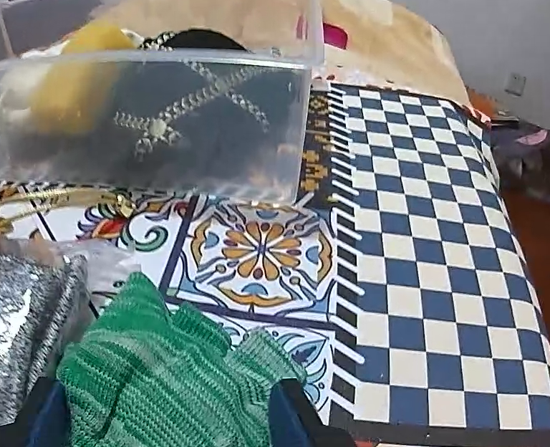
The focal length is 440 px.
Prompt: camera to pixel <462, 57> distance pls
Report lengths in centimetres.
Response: 154

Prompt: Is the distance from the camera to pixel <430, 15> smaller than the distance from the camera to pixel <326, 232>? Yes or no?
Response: No.

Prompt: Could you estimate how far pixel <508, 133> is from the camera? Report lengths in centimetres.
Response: 129

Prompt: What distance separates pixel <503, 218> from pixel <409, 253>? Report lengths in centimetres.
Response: 7

